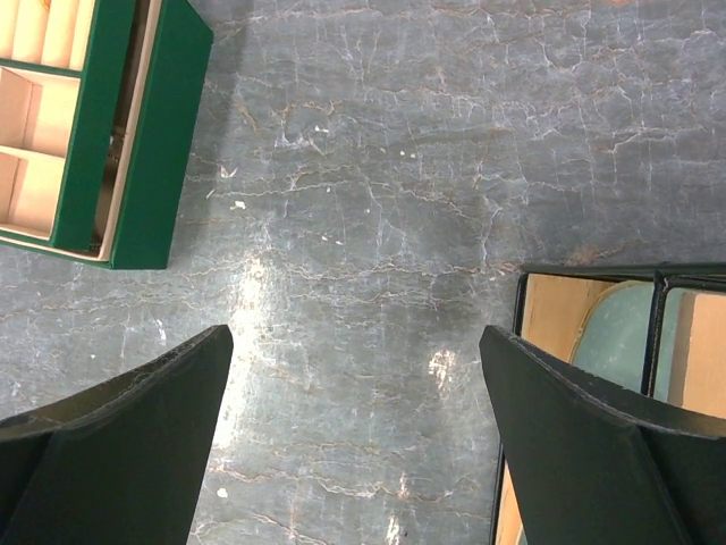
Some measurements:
> Determine the axial distance between the fingertips and the green tan-lined jewelry box at pixel <102, 76>. No need to be exact. Write numbers in words.
Fifteen centimetres.
> Looking at the image, is the green tan-lined jewelry box at pixel <102, 76> situated on the gripper's left or right?
Left.
